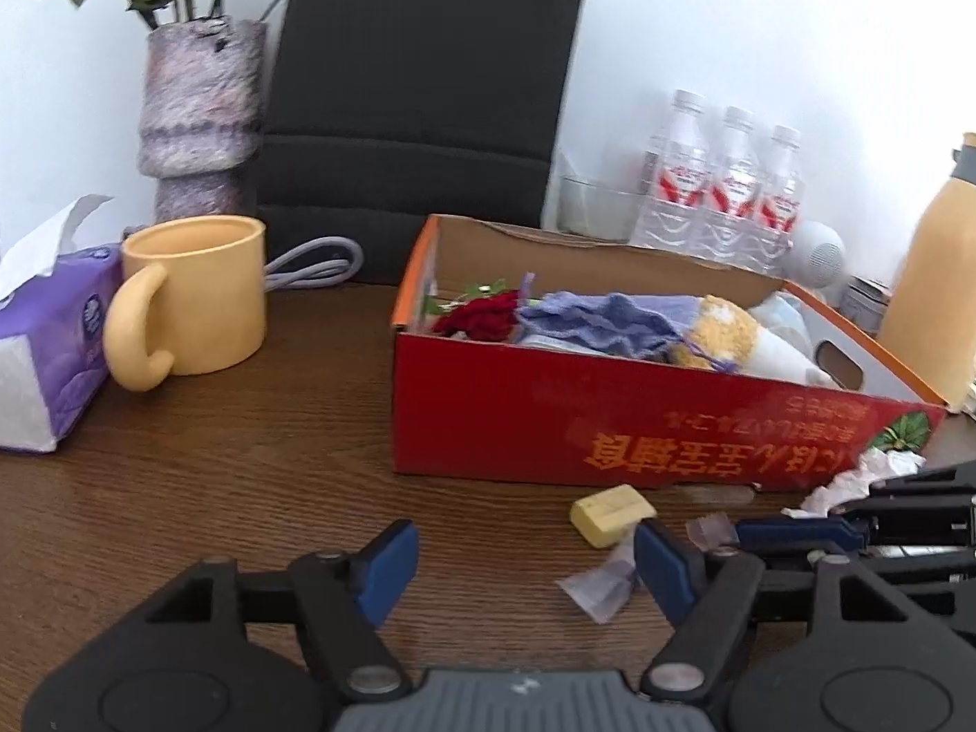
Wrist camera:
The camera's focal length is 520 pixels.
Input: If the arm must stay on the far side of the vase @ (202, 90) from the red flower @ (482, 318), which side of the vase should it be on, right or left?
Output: left
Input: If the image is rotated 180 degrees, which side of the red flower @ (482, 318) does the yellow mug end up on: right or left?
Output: right
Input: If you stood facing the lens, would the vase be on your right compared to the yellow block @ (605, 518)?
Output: yes
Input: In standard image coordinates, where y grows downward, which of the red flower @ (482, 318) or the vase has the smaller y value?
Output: the vase
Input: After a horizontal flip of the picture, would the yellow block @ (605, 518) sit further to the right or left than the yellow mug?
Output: left
